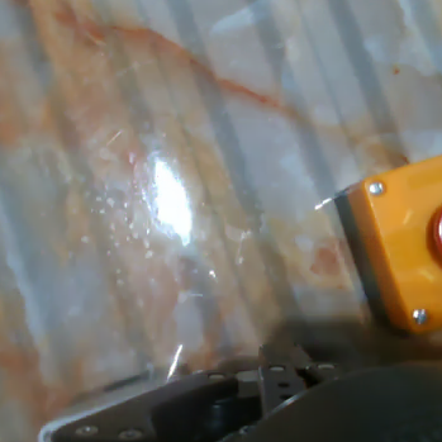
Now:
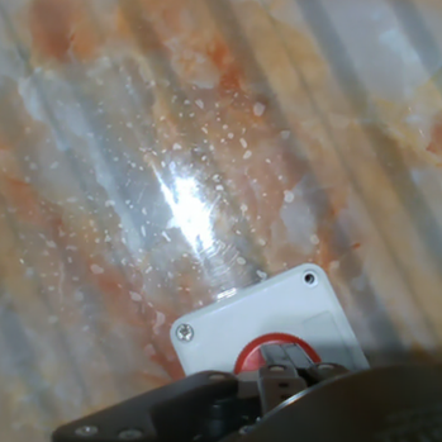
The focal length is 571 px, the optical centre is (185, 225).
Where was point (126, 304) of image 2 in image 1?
[21, 381]
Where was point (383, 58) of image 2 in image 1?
[281, 180]
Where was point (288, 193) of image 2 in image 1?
[181, 294]
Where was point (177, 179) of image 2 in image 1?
[82, 270]
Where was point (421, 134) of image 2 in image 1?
[306, 255]
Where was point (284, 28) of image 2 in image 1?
[195, 141]
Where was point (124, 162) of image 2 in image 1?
[35, 249]
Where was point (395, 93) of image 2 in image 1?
[288, 214]
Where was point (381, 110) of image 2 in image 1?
[274, 228]
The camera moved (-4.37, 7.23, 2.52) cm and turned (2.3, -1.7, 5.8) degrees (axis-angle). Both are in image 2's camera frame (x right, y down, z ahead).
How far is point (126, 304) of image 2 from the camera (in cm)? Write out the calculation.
Match in image 1: (21, 381)
Lens distortion: small
With the camera's turn undone = (21, 381) rotated by (-2.3, 1.7, -5.8) degrees = (55, 420)
Parallax in y = 420 - 304 = 116 px
Pixels from centre = 420 - 225 = 195 px
Depth = (focal length · move down - pixels from centre · move ahead) / parallax = (571 · 7.23 - 195 · 2.52) / 116 = (4128.33 - 491.4) / 116 = 3636.93 / 116 = 31.4 cm
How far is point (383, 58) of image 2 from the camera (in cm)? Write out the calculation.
Match in image 1: (281, 180)
Lens distortion: small
With the camera's turn undone = (281, 180) rotated by (-2.3, 1.7, -5.8) degrees = (294, 192)
Parallax in y = 192 - 58 = 134 px
Pixels from centre = 192 - 225 = -33 px
Depth = (focal length · move down - pixels from centre · move ahead) / parallax = (571 · 7.23 - (-33) · 2.52) / 134 = (4128.33 - (-83.16)) / 134 = 4211.49 / 134 = 31.4 cm
